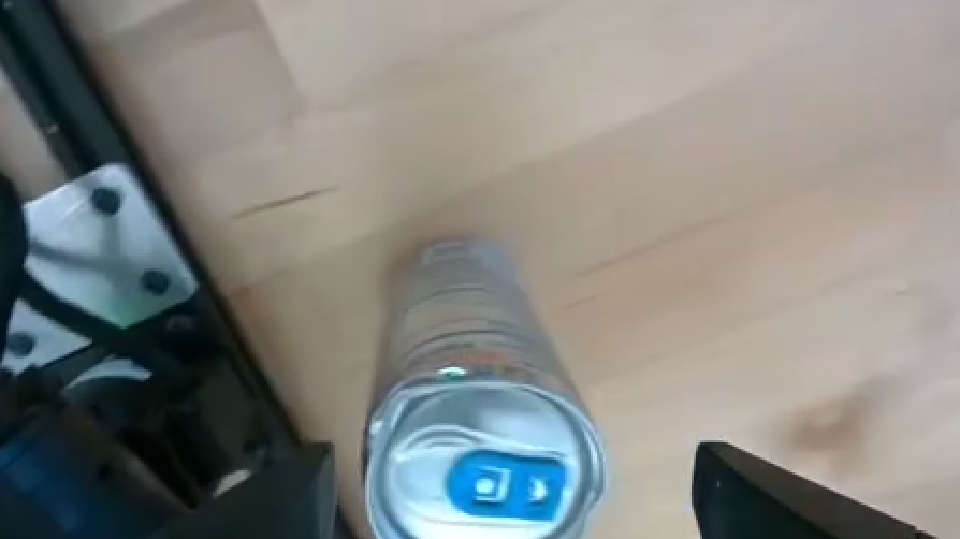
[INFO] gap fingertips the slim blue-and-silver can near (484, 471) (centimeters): 3.3
